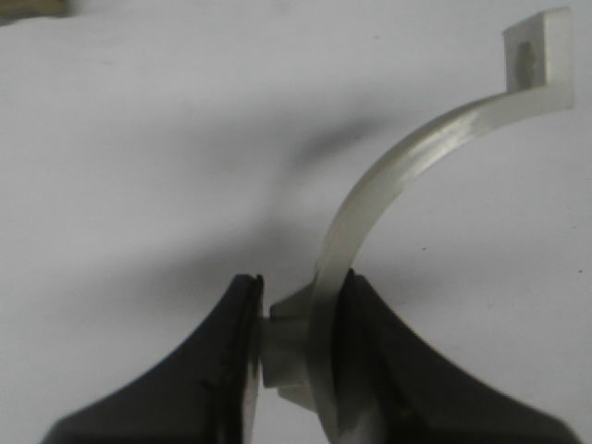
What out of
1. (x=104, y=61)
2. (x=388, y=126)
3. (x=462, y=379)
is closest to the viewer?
(x=462, y=379)

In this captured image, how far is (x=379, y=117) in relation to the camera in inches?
8.47

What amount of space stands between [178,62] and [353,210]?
0.418 feet

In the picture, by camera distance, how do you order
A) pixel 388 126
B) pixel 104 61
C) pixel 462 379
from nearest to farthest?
pixel 462 379 → pixel 104 61 → pixel 388 126

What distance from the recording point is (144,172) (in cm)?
20.0

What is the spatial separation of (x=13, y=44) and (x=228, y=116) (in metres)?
0.092

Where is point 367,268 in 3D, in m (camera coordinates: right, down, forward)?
(0.034, 0.032, 0.216)

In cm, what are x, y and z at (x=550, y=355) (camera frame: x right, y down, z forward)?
(13.1, 7.9, 23.5)

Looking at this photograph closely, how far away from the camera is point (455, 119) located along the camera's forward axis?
10.7cm

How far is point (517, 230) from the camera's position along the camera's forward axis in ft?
0.752

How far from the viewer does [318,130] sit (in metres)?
0.211

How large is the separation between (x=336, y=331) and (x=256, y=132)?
114mm

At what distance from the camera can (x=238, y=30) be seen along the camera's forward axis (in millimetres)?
203

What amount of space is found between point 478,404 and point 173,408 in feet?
0.142

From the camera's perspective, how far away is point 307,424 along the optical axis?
0.214 meters

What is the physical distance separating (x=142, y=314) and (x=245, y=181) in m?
0.075

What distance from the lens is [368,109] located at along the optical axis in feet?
0.703

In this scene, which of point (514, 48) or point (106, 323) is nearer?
point (514, 48)

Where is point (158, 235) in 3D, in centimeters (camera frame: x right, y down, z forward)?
(-6.2, 1.5, 20.3)

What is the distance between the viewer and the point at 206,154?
20.4 centimetres

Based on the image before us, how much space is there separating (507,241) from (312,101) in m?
0.120

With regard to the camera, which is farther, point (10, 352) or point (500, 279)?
point (500, 279)

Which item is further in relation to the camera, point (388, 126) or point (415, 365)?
point (388, 126)
